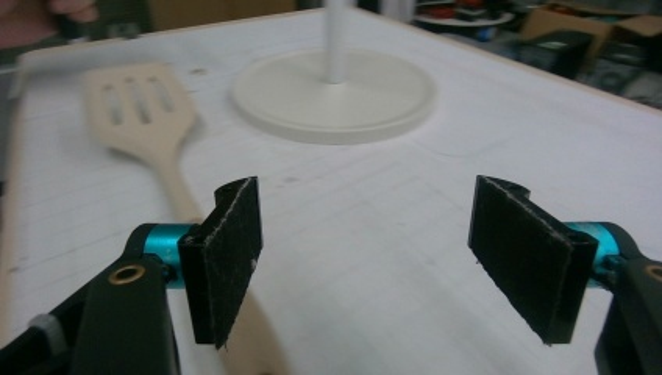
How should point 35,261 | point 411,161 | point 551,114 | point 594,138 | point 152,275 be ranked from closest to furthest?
point 152,275 → point 35,261 → point 411,161 → point 594,138 → point 551,114

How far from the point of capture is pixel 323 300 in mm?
169

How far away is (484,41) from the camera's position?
252.9cm

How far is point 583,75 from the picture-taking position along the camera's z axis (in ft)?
4.736

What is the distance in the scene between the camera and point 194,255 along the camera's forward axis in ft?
0.224

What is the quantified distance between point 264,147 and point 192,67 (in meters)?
0.206

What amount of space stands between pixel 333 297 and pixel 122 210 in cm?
14.9

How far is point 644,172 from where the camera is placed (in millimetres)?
253

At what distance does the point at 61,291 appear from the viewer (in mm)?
172

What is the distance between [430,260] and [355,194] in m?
0.067

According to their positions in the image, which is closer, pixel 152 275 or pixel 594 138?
pixel 152 275

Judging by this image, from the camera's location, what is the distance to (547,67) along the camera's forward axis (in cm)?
139.5

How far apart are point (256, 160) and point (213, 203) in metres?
0.054

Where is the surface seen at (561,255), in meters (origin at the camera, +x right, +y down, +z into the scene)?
(0.047, 0.014, 0.069)

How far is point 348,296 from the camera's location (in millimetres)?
171

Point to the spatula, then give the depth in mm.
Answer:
(138, 102), 277 mm

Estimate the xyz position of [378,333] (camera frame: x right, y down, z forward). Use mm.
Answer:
(22, 68, 156)

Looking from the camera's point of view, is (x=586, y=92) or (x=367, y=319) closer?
(x=367, y=319)
